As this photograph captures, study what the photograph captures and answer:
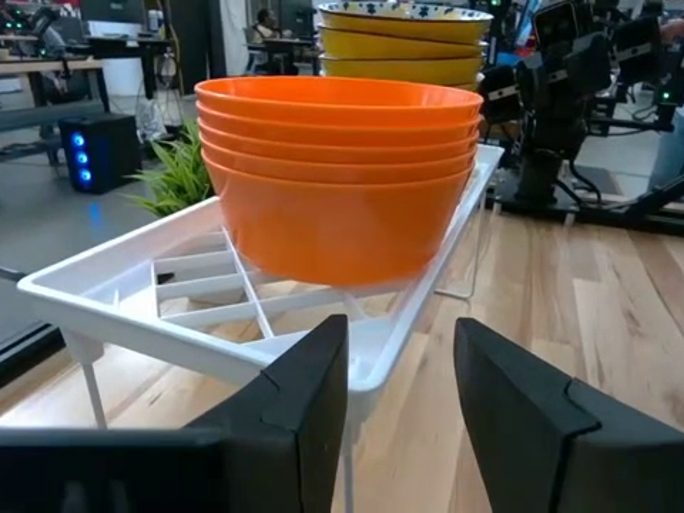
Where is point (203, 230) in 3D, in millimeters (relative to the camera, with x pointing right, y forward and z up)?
(-74, 253, 14)

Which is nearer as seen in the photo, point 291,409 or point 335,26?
point 291,409

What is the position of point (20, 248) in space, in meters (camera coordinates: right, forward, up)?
(-1.497, 2.220, 0.036)

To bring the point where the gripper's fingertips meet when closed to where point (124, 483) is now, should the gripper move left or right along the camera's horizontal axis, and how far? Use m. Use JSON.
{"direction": "left", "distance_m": 0.033}

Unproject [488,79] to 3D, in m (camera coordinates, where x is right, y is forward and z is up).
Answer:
(0.175, 0.542, 0.212)

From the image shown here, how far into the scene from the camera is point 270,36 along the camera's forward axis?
436.5 centimetres

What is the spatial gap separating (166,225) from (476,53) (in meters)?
0.229

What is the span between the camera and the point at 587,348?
0.371 metres

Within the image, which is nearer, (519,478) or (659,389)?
(519,478)

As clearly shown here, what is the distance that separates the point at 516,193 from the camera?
27.15 inches

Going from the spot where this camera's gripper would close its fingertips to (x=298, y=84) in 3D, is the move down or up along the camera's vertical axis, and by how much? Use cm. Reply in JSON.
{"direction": "up", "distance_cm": 11.1}

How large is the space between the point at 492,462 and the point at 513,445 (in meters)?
0.011

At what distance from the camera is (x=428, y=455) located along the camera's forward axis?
11.02 inches

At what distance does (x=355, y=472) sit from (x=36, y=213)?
2.922m

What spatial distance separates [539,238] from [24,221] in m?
2.748

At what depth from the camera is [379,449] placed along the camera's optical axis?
285 millimetres

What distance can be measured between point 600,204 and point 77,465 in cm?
74.5

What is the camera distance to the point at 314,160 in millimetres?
155

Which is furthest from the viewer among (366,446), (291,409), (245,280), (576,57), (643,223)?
(643,223)

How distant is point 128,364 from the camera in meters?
0.359

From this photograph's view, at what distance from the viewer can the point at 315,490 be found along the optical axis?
0.228ft

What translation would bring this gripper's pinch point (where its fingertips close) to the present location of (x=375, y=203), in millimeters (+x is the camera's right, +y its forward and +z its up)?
(-4, 56, 39)

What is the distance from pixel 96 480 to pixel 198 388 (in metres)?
0.321

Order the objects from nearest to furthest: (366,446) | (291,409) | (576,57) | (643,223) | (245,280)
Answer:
(291,409) < (245,280) < (366,446) < (576,57) < (643,223)

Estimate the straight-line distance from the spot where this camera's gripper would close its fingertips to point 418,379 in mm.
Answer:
246

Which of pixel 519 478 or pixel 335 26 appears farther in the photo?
pixel 335 26

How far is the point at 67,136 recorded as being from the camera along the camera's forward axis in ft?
9.324
